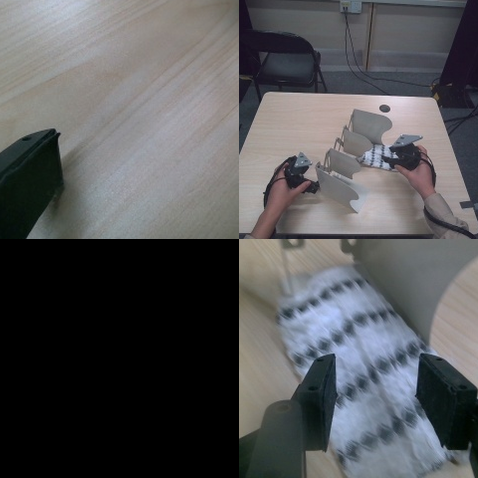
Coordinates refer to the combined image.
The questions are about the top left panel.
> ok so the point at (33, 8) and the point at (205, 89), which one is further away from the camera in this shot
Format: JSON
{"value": "point at (33, 8)"}
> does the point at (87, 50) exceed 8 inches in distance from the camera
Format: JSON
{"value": false}
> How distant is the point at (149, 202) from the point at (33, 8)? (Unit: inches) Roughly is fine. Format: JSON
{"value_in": 5}
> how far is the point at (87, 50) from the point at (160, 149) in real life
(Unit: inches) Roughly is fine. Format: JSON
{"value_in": 3}
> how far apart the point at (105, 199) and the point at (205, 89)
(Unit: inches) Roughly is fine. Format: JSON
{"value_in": 3}
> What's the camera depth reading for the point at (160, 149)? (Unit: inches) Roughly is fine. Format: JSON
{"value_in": 4}
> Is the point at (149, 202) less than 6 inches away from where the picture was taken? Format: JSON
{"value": true}
